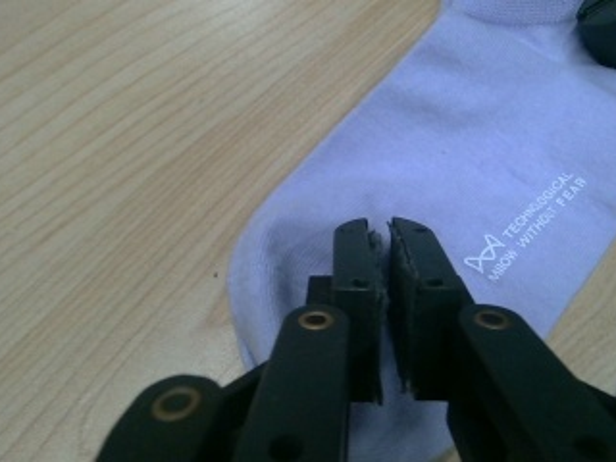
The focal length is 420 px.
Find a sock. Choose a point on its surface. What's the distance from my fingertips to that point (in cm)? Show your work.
Where the fingertips would meet: pixel (372, 259), depth ≈ 11.4 cm
Sock: pixel (509, 145), depth ≈ 12.0 cm
Forward = object depth − fingertip depth = 12.0 − 11.4 = 0.6 cm
Right of the fingertips ≈ 4.0 cm
Down from the fingertips ≈ -3.2 cm
Total distance = √(forward² + right² + down²) = √(0.6² + 4.0² + (-3.2)²) = 5.2 cm
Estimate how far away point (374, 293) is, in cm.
7.5
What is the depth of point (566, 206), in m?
0.11
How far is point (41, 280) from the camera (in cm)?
12.0
